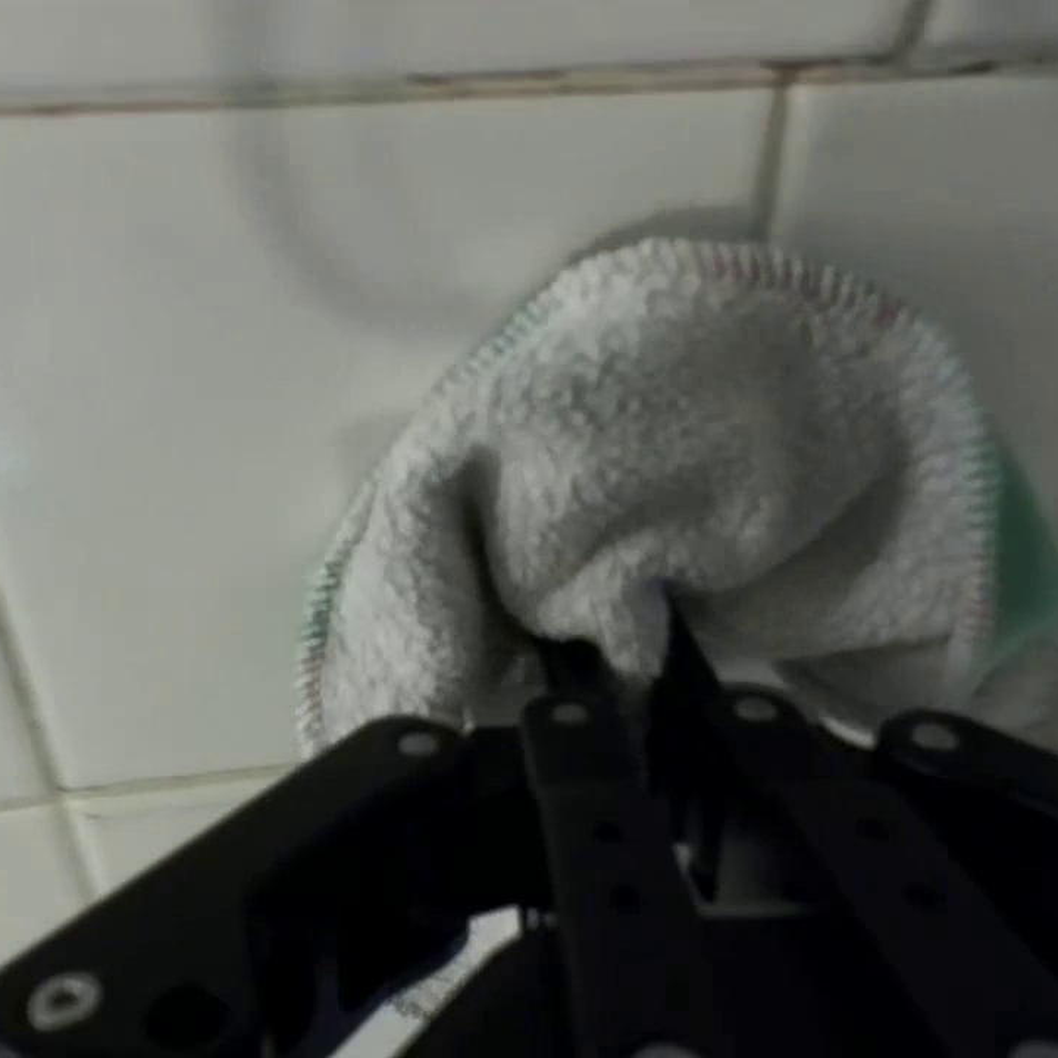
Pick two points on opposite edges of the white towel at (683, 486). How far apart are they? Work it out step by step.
True size ≈ 9.7 cm
Edges: (347, 512), (1014, 461)
Size in the image = √((1014 − 347)² + (512 − 461)²) = 669 px
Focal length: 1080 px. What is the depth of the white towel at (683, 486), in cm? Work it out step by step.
Depth = focal length × true size / size in the image = 1080 × 9.7 / 669 = 15.7 cm
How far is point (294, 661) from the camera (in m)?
0.173
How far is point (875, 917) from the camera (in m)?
0.086
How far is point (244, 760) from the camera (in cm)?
18.5
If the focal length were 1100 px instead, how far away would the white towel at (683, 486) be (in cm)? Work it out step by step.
Depth = focal length × true size / size in the image = 1100 × 9.7 / 669 = 15.9 cm
